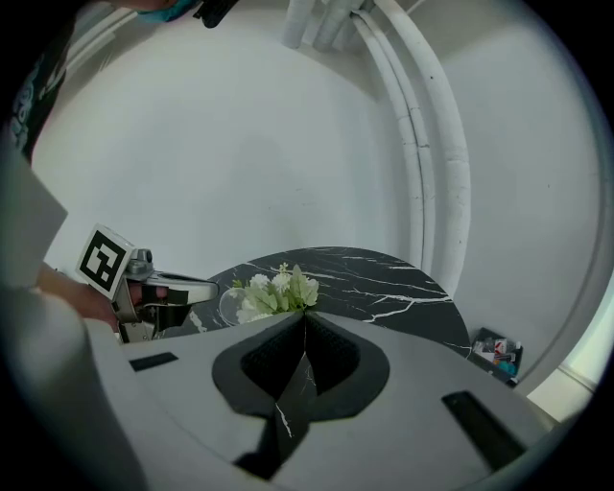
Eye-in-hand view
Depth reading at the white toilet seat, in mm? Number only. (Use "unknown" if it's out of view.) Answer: unknown
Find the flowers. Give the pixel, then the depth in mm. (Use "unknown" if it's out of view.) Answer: 279,287, 280 millimetres
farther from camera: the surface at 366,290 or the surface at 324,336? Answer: surface at 366,290
